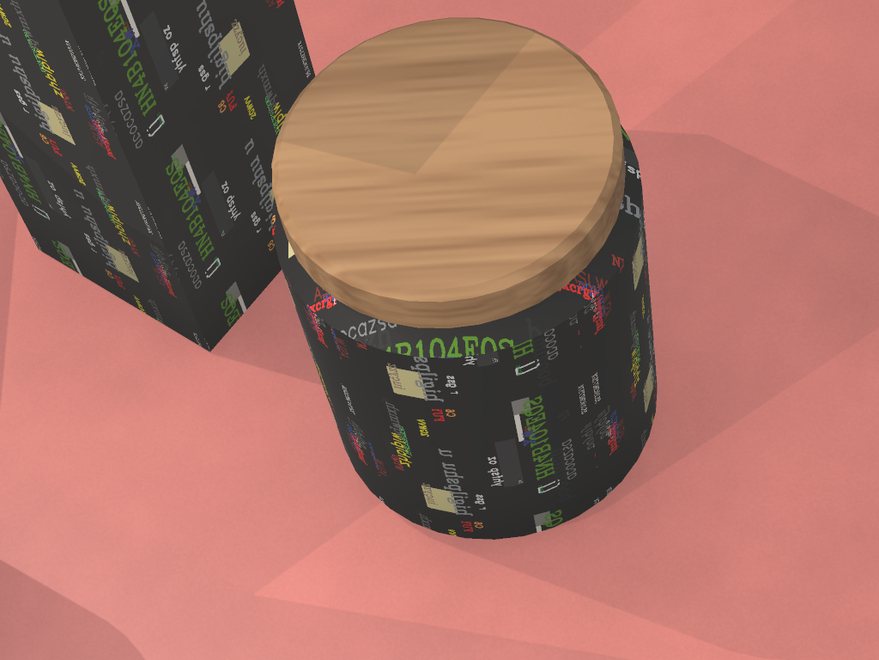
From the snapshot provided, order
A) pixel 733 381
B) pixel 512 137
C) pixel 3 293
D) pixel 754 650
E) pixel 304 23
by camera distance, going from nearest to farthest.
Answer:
pixel 512 137 → pixel 754 650 → pixel 733 381 → pixel 3 293 → pixel 304 23

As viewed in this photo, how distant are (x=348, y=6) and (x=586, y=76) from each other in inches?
7.76

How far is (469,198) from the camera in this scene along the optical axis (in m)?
0.454

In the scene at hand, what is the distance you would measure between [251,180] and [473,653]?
0.474 ft

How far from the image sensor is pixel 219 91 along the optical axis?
0.526m

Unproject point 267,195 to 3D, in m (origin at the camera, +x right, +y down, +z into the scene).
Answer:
(-0.049, -0.038, 0.570)

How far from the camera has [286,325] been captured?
586mm

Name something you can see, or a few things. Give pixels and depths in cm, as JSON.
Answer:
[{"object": "jar", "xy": [470, 273], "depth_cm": 44.3}]

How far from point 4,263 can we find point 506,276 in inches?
8.87

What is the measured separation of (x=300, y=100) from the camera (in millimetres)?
475

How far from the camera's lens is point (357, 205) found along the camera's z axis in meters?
0.457

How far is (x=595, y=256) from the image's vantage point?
1.508ft

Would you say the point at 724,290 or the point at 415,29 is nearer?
the point at 415,29

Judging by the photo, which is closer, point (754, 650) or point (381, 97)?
point (381, 97)

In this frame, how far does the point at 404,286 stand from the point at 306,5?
0.761 ft

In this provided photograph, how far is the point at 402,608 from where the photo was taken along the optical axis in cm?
53.3

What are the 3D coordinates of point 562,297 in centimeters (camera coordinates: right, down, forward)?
(2.8, -0.7, 45.6)

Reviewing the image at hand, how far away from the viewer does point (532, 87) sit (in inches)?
18.45
